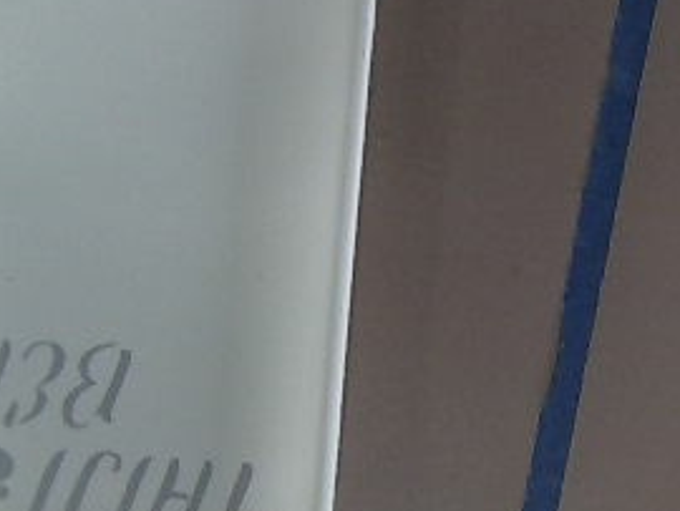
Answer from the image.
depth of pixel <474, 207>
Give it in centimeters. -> About 32.4 cm
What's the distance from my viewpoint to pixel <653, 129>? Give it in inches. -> About 12.5 in
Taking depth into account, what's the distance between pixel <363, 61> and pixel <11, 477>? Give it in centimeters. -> About 15.1 cm
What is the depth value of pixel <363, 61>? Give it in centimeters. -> About 31.9 cm
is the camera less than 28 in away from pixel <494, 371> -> Yes
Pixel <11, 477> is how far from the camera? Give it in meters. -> About 0.341 m
